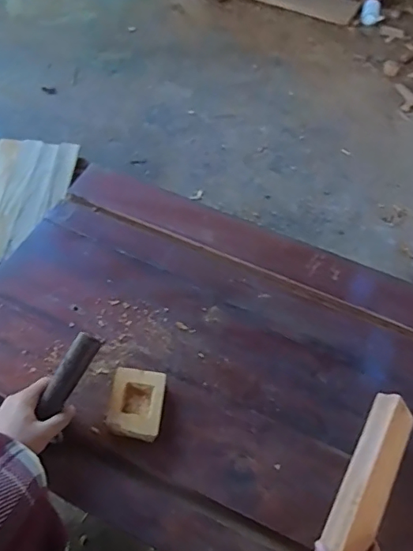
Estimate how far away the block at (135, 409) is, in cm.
62.7
